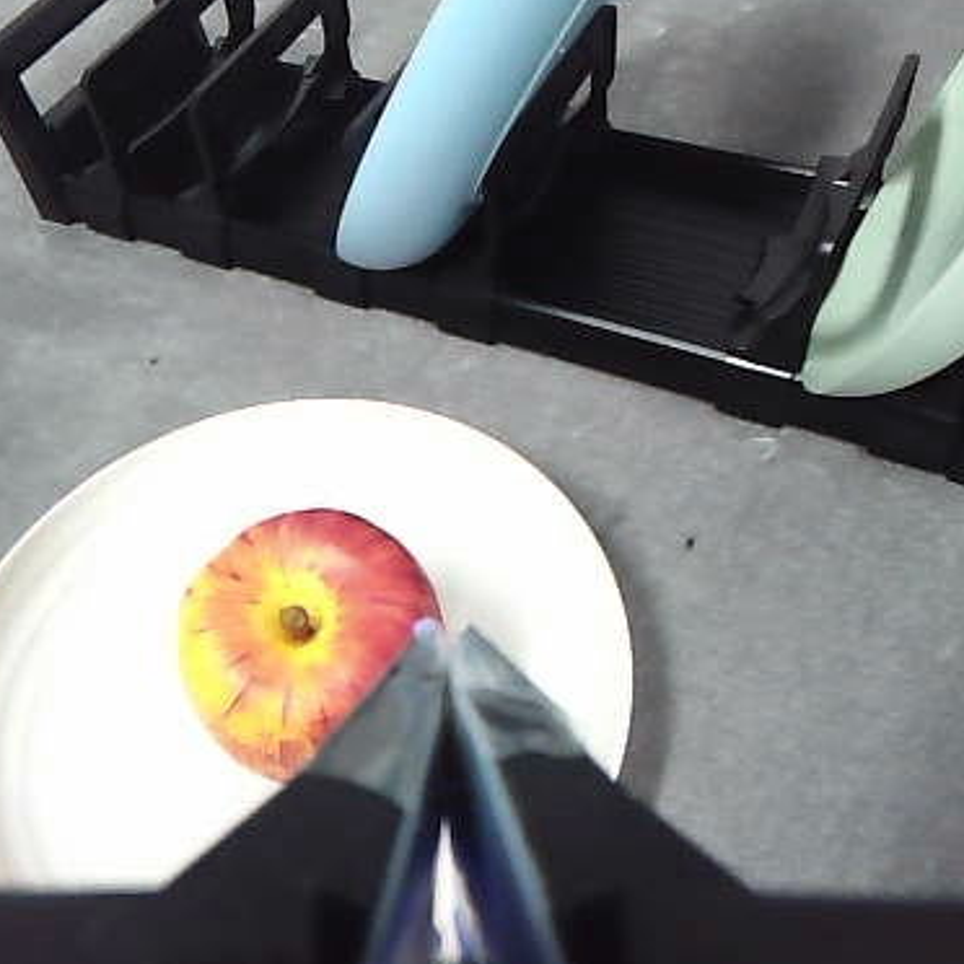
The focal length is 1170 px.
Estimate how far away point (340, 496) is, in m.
0.386
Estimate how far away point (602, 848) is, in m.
0.085
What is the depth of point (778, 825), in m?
0.310
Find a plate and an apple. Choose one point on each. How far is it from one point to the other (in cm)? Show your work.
Plate: pixel (73, 773), depth ≈ 33.6 cm
Apple: pixel (299, 618), depth ≈ 29.6 cm
Difference across the image ≈ 8.6 cm
Depth difference = 33.6 - 29.6 = 4.0 cm
Total distance = √(difference across the image² + depth difference²) = √(8.6² + 4.0²) = 9.5 cm
